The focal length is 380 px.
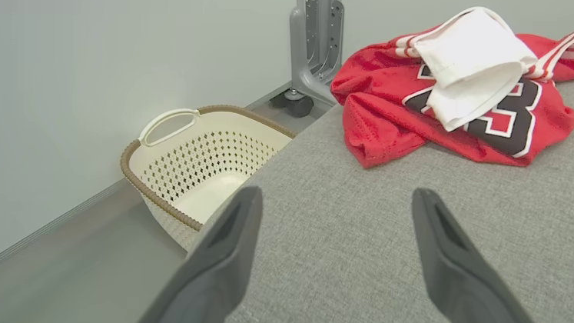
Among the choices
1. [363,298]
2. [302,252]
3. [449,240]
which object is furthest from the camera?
[302,252]

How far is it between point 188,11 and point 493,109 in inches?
21.14

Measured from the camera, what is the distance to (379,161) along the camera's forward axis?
256 mm

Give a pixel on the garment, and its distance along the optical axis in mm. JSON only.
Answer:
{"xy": [470, 91], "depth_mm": 250}

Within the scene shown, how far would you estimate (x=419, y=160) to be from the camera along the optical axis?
259 millimetres

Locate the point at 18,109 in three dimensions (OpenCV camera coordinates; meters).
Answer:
(-0.337, -0.065, 0.499)

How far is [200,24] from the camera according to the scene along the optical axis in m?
0.668

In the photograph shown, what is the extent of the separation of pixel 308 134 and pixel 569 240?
0.200m

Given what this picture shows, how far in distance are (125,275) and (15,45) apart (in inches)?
13.83

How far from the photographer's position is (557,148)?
0.253 meters

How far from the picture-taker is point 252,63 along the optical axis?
80.2 cm

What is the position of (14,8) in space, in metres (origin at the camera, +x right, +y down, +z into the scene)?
(-0.313, -0.177, 0.458)

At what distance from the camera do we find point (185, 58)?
67.1 cm

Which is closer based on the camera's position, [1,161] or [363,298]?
[363,298]

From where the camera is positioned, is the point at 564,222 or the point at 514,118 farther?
the point at 514,118

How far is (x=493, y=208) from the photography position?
0.219m

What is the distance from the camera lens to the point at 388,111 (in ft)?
0.895

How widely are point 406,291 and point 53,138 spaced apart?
0.532 metres
